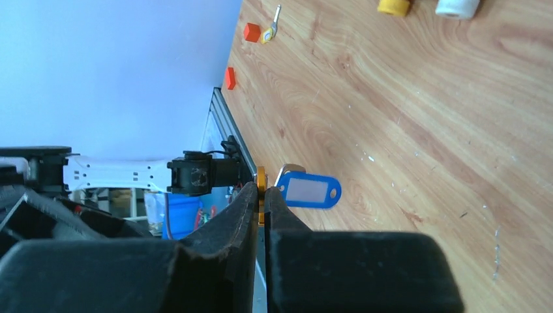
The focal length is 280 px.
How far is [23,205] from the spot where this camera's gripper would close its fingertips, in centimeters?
16.3

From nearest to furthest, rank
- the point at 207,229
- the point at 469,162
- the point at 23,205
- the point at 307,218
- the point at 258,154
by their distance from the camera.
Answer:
the point at 207,229 < the point at 23,205 < the point at 469,162 < the point at 307,218 < the point at 258,154

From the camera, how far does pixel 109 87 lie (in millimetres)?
705

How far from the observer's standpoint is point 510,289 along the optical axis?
19.6cm

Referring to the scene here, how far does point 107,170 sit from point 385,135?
1.583ft

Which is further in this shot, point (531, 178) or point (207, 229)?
point (531, 178)

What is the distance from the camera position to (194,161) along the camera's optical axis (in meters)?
0.539

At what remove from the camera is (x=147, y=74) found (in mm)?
720

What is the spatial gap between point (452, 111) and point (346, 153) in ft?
0.426

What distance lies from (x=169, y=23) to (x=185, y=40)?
0.173ft

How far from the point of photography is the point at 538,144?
182mm

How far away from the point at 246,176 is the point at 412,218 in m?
0.383

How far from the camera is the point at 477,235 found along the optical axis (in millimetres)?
214

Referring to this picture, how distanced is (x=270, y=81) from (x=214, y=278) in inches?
19.40

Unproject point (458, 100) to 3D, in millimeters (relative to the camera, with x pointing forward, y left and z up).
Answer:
(227, -151, 44)

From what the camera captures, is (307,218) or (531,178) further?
(307,218)

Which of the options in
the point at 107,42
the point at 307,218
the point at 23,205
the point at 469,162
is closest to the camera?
the point at 23,205

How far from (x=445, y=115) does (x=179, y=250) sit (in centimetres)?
25.9

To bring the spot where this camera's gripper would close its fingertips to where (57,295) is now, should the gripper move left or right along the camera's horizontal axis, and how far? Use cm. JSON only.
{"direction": "left", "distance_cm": 1.8}

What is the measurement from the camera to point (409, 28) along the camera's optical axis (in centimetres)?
26.5

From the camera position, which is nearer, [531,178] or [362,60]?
[531,178]

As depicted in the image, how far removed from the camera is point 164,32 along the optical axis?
66.9cm

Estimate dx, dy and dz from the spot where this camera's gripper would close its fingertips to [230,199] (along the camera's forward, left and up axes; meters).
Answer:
(0.539, 0.100, -0.092)

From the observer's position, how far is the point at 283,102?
471 millimetres

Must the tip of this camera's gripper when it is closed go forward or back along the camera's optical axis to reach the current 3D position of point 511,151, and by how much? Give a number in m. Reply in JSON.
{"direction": "forward", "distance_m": 0.046}

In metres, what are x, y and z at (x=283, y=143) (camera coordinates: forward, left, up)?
(0.474, -0.016, 0.020)

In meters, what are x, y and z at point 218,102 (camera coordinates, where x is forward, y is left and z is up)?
(0.785, 0.154, 0.148)
